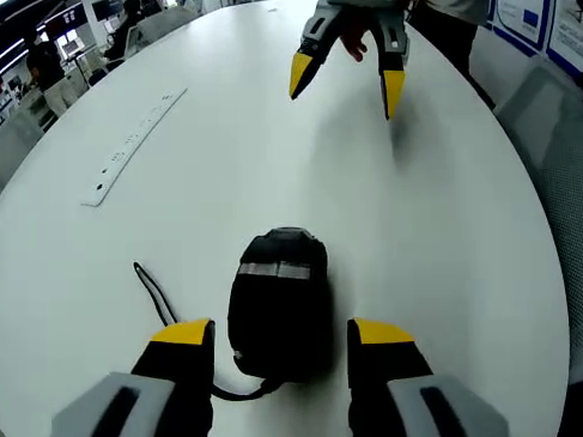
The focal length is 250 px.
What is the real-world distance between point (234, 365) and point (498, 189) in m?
0.32

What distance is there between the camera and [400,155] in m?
0.26

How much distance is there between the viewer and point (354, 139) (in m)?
0.28

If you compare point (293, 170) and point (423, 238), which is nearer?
point (423, 238)

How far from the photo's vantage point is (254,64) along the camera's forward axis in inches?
17.68

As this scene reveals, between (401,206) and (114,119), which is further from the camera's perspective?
(114,119)

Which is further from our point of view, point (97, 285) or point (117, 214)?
point (117, 214)

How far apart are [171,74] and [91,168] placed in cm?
32.4

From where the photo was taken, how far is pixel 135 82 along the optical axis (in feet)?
1.72

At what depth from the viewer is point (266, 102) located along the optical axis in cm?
34.5

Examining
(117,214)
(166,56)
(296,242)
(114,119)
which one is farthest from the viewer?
(166,56)

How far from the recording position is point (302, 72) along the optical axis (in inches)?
8.53

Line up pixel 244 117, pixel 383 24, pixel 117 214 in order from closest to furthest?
pixel 383 24 → pixel 117 214 → pixel 244 117

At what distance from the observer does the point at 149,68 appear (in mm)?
576

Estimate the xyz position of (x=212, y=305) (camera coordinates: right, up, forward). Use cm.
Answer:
(-6.2, -7.0, 18.5)

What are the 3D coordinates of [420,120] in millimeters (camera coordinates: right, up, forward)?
(178, 133, 295)

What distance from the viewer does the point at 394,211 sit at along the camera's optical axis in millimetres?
219

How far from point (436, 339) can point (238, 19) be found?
48.83 inches

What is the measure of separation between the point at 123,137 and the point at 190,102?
0.13m

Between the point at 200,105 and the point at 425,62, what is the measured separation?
1.564ft

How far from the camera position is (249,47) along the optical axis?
533 millimetres

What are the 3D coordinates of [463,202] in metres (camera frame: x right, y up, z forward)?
(0.177, 0.014, 0.215)

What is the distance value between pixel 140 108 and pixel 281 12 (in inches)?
34.38
